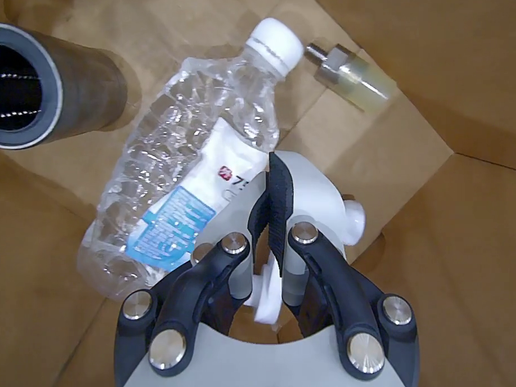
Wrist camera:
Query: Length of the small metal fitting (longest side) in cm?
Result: about 6.2 cm
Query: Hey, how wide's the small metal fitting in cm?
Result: about 2.7 cm
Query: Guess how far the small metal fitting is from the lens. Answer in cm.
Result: about 16.5 cm
